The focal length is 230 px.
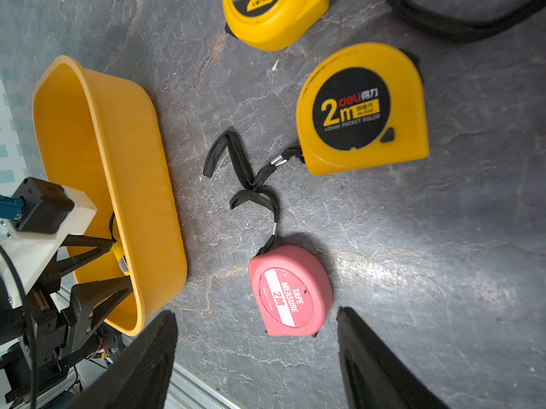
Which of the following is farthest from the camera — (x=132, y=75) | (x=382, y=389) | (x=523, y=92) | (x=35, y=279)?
(x=132, y=75)

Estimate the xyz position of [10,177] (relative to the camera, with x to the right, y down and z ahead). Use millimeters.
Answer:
(-678, -65, 534)

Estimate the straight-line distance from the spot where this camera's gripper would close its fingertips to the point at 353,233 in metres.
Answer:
0.087

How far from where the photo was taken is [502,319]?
12.6 cm

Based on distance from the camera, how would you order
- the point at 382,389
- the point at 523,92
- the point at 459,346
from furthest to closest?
1. the point at 459,346
2. the point at 523,92
3. the point at 382,389

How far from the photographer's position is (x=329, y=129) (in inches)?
4.71

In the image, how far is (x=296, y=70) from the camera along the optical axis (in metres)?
0.147

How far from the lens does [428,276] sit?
13.7 centimetres

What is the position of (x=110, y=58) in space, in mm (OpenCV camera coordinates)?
(-188, -157, 245)

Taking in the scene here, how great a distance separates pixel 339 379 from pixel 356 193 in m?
0.137

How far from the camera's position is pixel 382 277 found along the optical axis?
0.150 m

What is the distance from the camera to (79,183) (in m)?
0.273

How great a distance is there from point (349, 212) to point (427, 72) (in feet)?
0.256

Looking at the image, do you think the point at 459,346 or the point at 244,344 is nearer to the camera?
the point at 459,346

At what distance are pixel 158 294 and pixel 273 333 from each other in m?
0.112

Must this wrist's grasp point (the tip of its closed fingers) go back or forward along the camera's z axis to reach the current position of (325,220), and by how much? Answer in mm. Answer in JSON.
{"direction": "forward", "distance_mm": 64}

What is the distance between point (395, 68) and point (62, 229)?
0.823 ft

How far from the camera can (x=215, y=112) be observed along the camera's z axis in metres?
0.187

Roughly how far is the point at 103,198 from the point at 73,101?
115mm

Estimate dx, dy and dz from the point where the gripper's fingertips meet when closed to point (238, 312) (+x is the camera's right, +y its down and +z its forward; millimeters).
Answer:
(-28, 51, 131)

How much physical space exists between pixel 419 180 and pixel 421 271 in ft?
0.161

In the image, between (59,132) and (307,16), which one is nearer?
(307,16)

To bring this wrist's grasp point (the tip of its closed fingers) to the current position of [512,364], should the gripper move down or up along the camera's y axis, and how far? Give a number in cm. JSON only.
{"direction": "down", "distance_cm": 2.7}

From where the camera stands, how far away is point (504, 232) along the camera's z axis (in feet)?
0.385

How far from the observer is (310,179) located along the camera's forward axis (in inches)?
6.28

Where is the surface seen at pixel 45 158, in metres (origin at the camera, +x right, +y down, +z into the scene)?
(-0.267, -0.050, 0.246)
